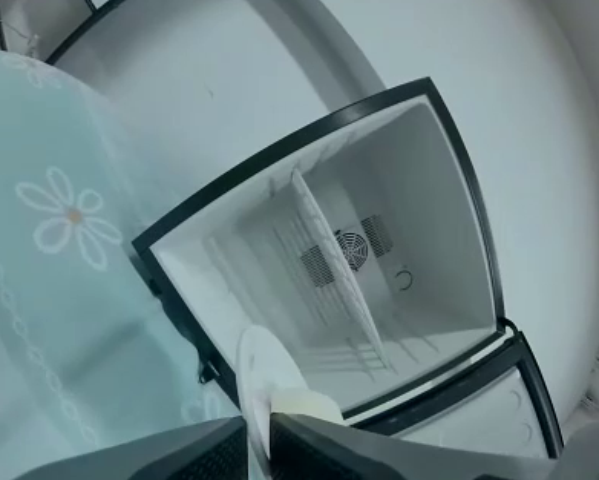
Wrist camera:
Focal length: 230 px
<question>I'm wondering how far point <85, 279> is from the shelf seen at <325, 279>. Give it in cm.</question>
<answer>Close to 41.7 centimeters.</answer>
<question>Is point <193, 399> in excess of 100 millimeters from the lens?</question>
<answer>Yes</answer>
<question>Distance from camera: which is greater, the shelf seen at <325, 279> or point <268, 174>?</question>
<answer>The shelf seen at <325, 279> is more distant.</answer>
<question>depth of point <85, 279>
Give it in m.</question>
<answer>It's 0.182 meters away.</answer>
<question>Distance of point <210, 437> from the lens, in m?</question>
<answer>It's about 0.061 meters away.</answer>
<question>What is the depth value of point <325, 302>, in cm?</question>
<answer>Its depth is about 48.9 centimeters.</answer>
